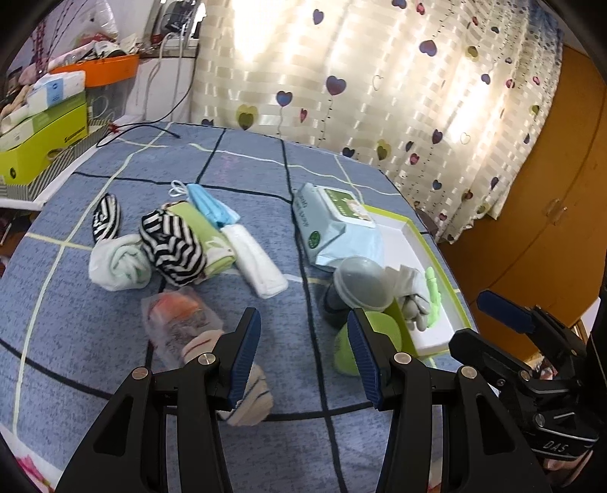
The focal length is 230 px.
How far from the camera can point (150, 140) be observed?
400 millimetres

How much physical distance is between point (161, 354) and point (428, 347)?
0.324 m

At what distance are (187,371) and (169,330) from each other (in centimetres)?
12.3

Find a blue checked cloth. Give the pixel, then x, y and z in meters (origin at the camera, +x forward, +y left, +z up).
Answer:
(247, 159), at (0.456, 0.115, 0.200)

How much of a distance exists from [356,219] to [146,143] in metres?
0.469

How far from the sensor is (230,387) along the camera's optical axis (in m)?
0.068

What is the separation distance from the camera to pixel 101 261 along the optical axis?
0.530ft

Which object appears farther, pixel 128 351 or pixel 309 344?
pixel 309 344

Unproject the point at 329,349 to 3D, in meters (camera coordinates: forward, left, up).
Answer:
(0.234, -0.030, -0.102)

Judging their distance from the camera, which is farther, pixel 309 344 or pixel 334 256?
pixel 334 256

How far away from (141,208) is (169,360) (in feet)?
0.716

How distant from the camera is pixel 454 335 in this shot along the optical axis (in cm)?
9.8

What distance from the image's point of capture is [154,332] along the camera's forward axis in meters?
0.167

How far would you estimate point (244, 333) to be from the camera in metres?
0.094

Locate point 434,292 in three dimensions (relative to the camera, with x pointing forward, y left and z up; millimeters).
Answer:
(317, -206, -60)

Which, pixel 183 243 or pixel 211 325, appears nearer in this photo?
pixel 211 325

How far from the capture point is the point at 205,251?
227 mm

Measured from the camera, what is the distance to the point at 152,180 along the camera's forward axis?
31.4 centimetres
